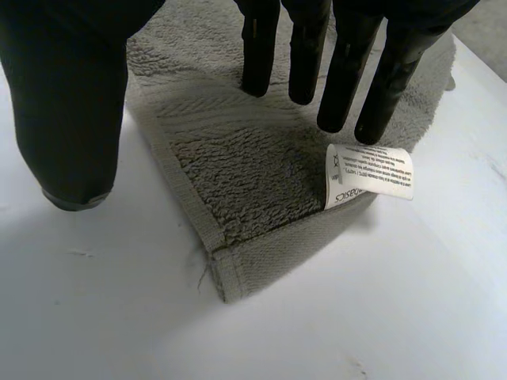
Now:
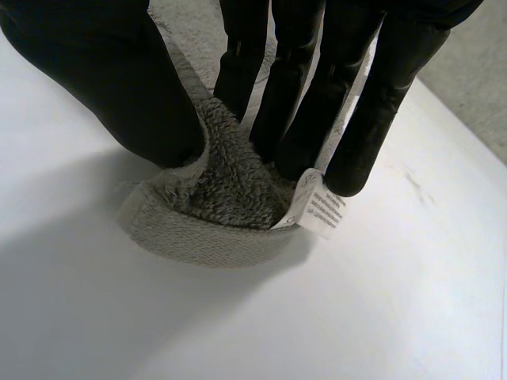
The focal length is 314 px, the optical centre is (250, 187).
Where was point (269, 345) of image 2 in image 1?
[399, 307]
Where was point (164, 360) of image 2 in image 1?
[326, 309]
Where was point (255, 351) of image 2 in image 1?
[389, 310]
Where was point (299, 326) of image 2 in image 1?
[420, 294]
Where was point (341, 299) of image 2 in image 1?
[450, 275]
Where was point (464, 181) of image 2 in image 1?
out of view
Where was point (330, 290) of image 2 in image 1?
[440, 266]
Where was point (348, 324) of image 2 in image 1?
[459, 297]
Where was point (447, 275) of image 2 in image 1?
out of view
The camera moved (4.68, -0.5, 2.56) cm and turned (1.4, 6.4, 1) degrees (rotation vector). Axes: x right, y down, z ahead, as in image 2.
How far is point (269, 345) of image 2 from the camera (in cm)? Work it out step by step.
In image 1: (399, 307)
Lens distortion: small
With the camera's turn undone = (399, 307) rotated by (-1.4, -6.4, -1) degrees = (361, 308)
Disparity in x = 361 - 269 = 92 px
Pixels from centre = 361 - 250 = 111 px
Depth = (focal length * move right - pixels from centre * move ahead) / disparity = (314 * 4.68 - 111 * 2.56) / 92 = (1469.52 - 284.16) / 92 = 1185.36 / 92 = 12.9 cm
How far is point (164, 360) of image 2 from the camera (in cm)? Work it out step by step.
In image 1: (326, 309)
Lens distortion: small
With the camera's turn undone = (326, 309) rotated by (-1.4, -6.4, -1) degrees = (292, 314)
Disparity in x = 292 - 164 = 128 px
Pixels from centre = 292 - 250 = 42 px
Depth = (focal length * move right - pixels from centre * move ahead) / disparity = (314 * 4.68 - 42 * 2.56) / 128 = (1469.52 - 107.52) / 128 = 1362 / 128 = 10.6 cm
